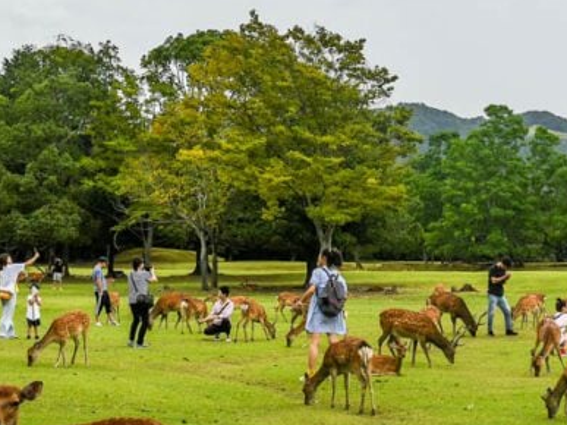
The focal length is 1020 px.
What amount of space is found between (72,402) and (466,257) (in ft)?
206

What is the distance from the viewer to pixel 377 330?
90.7 feet

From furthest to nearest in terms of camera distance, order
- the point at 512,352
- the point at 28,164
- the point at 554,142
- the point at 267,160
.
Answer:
1. the point at 554,142
2. the point at 28,164
3. the point at 267,160
4. the point at 512,352

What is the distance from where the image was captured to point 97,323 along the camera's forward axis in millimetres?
30076

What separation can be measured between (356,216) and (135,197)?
40.5ft

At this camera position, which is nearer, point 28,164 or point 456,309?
point 456,309

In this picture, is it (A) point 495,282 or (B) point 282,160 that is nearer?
(A) point 495,282

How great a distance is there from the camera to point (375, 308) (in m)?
36.0

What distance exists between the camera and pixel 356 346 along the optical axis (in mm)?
14852

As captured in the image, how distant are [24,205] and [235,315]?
32.2m

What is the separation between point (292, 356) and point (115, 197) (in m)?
36.5

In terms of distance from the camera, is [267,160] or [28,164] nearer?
[267,160]

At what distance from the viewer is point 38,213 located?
5419cm

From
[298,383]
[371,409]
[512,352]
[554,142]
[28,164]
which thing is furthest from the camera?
[554,142]

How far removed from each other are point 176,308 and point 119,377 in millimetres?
11366

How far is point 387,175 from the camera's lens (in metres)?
50.4

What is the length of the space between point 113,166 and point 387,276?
16.3 metres

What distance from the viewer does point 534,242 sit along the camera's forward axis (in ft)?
242

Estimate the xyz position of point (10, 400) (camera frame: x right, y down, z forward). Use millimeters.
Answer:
(-1935, 1342, 7488)

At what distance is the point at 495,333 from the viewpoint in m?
27.8

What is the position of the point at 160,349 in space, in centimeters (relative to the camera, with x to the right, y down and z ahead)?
(-277, 311, 2357)

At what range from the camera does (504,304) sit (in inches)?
1038

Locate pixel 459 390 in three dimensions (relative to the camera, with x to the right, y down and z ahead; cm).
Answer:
(294, 297, 1703)
